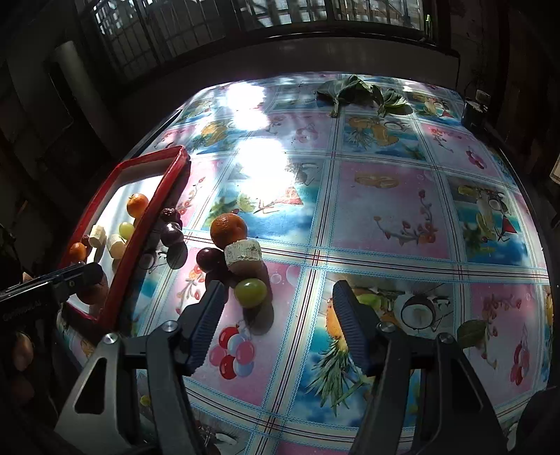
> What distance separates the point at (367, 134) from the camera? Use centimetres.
28.3 centimetres.
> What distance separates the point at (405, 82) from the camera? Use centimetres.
36.5 centimetres.
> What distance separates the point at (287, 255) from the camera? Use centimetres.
19.6 centimetres.
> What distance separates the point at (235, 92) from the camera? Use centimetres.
48.7 centimetres.
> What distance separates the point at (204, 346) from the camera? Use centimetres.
7.7 centimetres.
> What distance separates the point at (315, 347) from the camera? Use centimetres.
14.4 centimetres.
